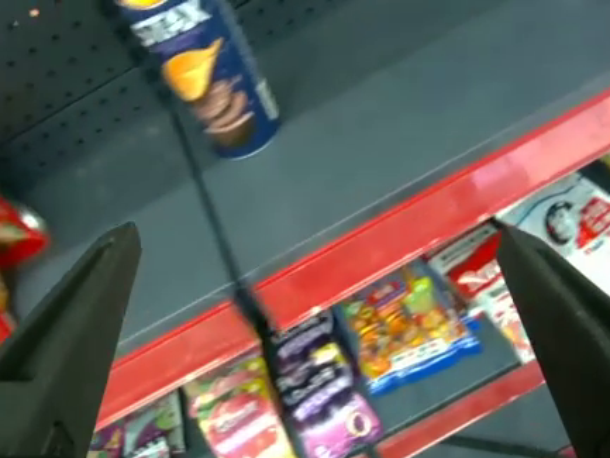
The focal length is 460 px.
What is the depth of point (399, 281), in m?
0.712
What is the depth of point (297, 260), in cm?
31.2
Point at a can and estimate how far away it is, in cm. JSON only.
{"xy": [185, 28], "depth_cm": 31.6}
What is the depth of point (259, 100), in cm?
37.5
